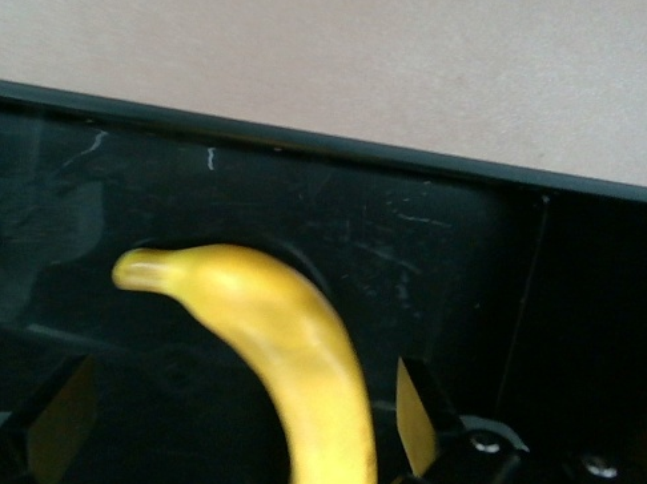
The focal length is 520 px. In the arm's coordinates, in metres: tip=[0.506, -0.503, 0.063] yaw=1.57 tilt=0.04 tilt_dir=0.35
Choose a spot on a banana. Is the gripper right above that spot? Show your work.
Banana: at (245, 295)
Spot straight below the gripper: (250, 336)
Offset right in the image ≈ -0.002 m
Offset up in the image ≈ 0.016 m
Image right, in the arm's axes = (cos(yaw), sin(yaw)) = (cos(1.57), sin(1.57)) = (0.001, 1.000)
Image up, in the arm's axes = (-sin(yaw), cos(yaw)) = (-1.000, 0.001)
Move = offset right * image right + offset up * image up = -0.002 * (0.001, 1.000) + 0.016 * (-1.000, 0.001) = (-0.016, -0.002) m
Goal = tip + move = (0.506, -0.503) + (-0.016, -0.002) = (0.490, -0.505) m
Distance to move = sqrt((-0.016)^2 + (-0.002)^2) = 0.016 m
Lined up (within 0.02 m)? 0.016 < 0.02, so yes
